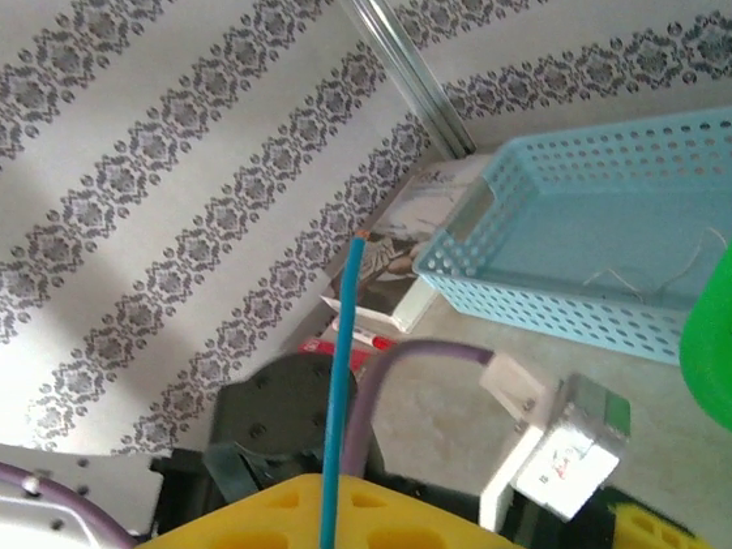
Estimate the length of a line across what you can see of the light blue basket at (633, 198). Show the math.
Real span ≈ 23.9 cm
Opposite edges: (480, 181), (722, 240)
Span in pixels = sqrt((722 - 480)^2 + (240 - 181)^2) = 249 px
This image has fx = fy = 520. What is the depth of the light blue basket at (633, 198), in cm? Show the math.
Distance = focal length * real span / span in pixels = 520 * 23.9 / 249 = 49.9 cm
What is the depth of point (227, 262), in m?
0.737
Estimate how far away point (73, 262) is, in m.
0.645
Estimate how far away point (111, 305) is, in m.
0.677
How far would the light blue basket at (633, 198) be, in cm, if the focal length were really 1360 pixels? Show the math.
Distance = focal length * real span / span in pixels = 1360 * 23.9 / 249 = 130.5 cm
